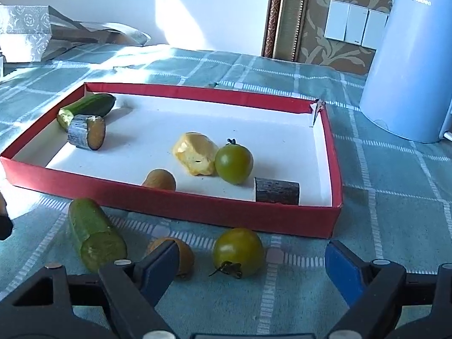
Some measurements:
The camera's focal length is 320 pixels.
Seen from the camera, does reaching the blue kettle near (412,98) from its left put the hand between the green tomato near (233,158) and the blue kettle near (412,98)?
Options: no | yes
yes

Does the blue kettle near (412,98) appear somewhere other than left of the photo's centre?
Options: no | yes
yes

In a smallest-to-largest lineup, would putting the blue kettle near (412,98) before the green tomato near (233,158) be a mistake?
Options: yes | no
yes

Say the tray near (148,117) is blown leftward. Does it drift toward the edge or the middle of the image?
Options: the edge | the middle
the edge

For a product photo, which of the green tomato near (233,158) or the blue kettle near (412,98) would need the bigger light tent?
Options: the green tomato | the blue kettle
the blue kettle

